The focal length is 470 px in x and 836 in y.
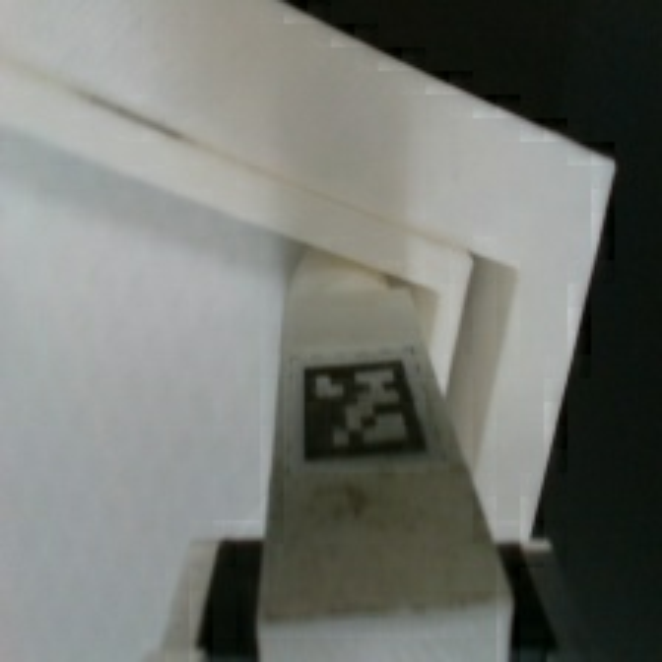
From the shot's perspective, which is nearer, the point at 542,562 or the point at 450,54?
the point at 542,562

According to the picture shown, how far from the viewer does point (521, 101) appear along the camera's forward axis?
0.139 metres

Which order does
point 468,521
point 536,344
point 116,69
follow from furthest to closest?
point 536,344
point 116,69
point 468,521

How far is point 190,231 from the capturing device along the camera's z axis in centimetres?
13.6

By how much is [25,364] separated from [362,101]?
110 millimetres

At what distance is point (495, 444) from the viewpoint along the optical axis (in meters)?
0.133

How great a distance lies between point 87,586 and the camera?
0.513 ft

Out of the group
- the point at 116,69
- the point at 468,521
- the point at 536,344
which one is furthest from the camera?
the point at 536,344

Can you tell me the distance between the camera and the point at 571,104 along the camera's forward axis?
14.1 centimetres

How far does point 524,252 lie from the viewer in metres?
0.120

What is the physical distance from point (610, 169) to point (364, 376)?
0.256 feet

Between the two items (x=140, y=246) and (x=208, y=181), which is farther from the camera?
(x=140, y=246)

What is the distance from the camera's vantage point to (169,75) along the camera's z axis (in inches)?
4.01

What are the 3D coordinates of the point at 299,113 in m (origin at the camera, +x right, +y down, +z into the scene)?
(-0.008, -0.027, 0.106)

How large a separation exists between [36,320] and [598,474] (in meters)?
0.188

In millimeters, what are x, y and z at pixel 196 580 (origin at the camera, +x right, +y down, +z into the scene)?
(-22, 23, 75)

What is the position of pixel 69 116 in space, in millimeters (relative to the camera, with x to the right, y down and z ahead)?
(-59, -26, 103)

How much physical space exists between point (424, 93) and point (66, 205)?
0.326 feet

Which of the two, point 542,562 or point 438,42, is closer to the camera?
point 542,562

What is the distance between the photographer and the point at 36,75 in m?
0.100

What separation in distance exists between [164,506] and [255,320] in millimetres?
48

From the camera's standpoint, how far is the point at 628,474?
17.0 centimetres

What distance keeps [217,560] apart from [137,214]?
7.9 cm
